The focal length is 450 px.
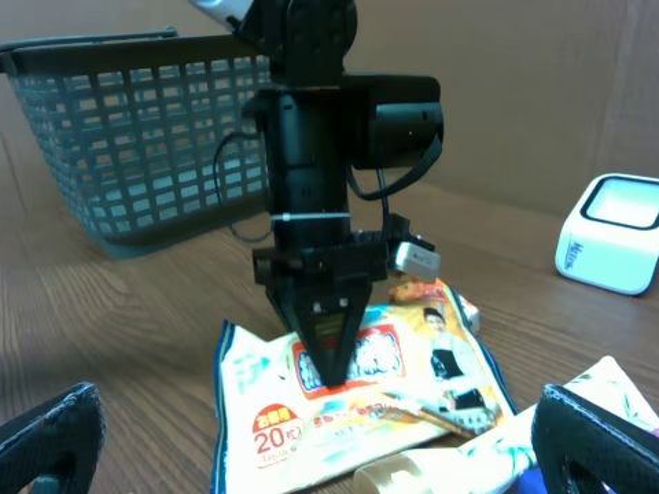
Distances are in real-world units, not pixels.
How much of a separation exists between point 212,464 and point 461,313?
219mm

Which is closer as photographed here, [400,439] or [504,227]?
[400,439]

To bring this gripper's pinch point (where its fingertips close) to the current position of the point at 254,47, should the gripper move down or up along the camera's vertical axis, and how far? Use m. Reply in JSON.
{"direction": "up", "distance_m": 0.156}

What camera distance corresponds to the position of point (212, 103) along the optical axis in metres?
0.599

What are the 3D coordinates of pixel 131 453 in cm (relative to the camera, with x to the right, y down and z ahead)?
(-14.2, 14.8, 31.3)

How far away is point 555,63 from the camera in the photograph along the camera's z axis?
597 mm

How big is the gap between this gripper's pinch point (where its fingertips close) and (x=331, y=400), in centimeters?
22.0

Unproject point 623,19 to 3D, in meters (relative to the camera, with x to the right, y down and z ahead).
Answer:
(0.343, -0.265, 0.523)

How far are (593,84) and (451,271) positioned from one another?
12.09 inches

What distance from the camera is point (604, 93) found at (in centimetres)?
56.2

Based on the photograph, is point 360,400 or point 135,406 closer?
point 360,400

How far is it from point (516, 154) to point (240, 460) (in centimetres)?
59.0

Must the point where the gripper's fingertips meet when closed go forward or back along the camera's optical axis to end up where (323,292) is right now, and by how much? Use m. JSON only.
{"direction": "forward", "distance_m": 0.206}

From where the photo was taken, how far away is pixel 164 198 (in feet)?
1.971

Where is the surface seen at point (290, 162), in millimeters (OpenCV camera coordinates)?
(-26, -57, 298)

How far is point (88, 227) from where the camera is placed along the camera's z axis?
599 millimetres

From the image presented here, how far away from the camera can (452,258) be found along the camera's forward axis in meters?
0.551

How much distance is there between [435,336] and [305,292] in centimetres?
10.9

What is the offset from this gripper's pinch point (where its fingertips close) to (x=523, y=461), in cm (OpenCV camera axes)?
(10.5, 7.8, 14.1)

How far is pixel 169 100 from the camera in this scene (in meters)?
0.557

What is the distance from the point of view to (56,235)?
71.4 cm

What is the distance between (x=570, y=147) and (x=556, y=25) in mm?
159

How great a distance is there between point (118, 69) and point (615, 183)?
577 millimetres

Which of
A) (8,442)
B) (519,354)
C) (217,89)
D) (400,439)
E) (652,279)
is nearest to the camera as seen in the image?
(8,442)

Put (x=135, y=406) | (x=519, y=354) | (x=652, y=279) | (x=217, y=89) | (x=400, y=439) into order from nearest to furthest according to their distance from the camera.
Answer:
(x=400, y=439)
(x=135, y=406)
(x=519, y=354)
(x=652, y=279)
(x=217, y=89)

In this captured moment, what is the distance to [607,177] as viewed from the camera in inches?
20.18

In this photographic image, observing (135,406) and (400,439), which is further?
(135,406)
